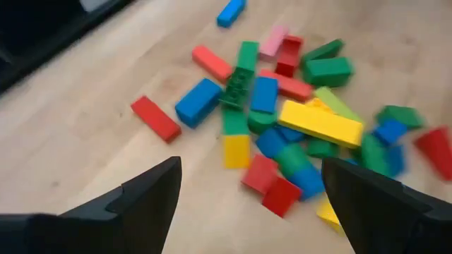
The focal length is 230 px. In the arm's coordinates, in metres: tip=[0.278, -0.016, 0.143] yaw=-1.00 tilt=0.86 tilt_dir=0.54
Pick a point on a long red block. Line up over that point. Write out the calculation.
Long red block: pixel (154, 117)
Spot straight below the gripper: (233, 219)
Error right in the image ≈ -0.101 m
Error up in the image ≈ 0.121 m
Image right, in the arm's axes = (cos(yaw), sin(yaw)) = (cos(-1.00), sin(-1.00)) = (0.540, -0.841)
Image up, in the arm's axes = (-sin(yaw), cos(yaw)) = (0.841, 0.540)
Move = error right × image right + error up × image up = -0.101 × (0.540, -0.841) + 0.121 × (0.841, 0.540) = (0.047, 0.150) m
Target = tip + move = (0.278, -0.016) + (0.047, 0.150) = (0.325, 0.134) m
Distance to move = √(0.047² + 0.150²) = 0.157 m
Lined up before the move (within 0.02 m)? 0.157 ≥ 0.02, so no
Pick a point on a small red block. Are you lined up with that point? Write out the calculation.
Small red block: pixel (283, 194)
Spot straight below the gripper: (233, 219)
Error right in the image ≈ 0.052 m
Error up in the image ≈ 0.022 m
Image right, in the arm's axes = (cos(yaw), sin(yaw)) = (cos(-1.00), sin(-1.00)) = (0.540, -0.841)
Image up, in the arm's axes = (-sin(yaw), cos(yaw)) = (0.841, 0.540)
Move = error right × image right + error up × image up = 0.052 × (0.540, -0.841) + 0.022 × (0.841, 0.540) = (0.047, -0.032) m
Target = tip + move = (0.278, -0.016) + (0.047, -0.032) = (0.325, -0.048) m
Distance to move = √(0.047² + (-0.032)²) = 0.057 m
Lined up (within 0.02 m)? 0.057 ≥ 0.02, so no
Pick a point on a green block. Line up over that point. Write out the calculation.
Green block: pixel (327, 73)
Spot straight below the gripper: (233, 219)
Error right in the image ≈ 0.128 m
Error up in the image ≈ 0.181 m
Image right, in the arm's axes = (cos(yaw), sin(yaw)) = (cos(-1.00), sin(-1.00)) = (0.540, -0.841)
Image up, in the arm's axes = (-sin(yaw), cos(yaw)) = (0.841, 0.540)
Move = error right × image right + error up × image up = 0.128 × (0.540, -0.841) + 0.181 × (0.841, 0.540) = (0.221, -0.010) m
Target = tip + move = (0.278, -0.016) + (0.221, -0.010) = (0.499, -0.026) m
Distance to move = √(0.221² + (-0.010)²) = 0.221 m
Lined up before the move (within 0.02 m)? 0.221 ≥ 0.02, so no
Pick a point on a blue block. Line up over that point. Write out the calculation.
Blue block: pixel (196, 104)
Spot straight below the gripper: (233, 219)
Error right in the image ≈ -0.046 m
Error up in the image ≈ 0.130 m
Image right, in the arm's axes = (cos(yaw), sin(yaw)) = (cos(-1.00), sin(-1.00)) = (0.540, -0.841)
Image up, in the arm's axes = (-sin(yaw), cos(yaw)) = (0.841, 0.540)
Move = error right × image right + error up × image up = -0.046 × (0.540, -0.841) + 0.130 × (0.841, 0.540) = (0.084, 0.109) m
Target = tip + move = (0.278, -0.016) + (0.084, 0.109) = (0.362, 0.093) m
Distance to move = √(0.084² + 0.109²) = 0.138 m
Lined up before the move (within 0.02 m)? 0.138 ≥ 0.02, so no
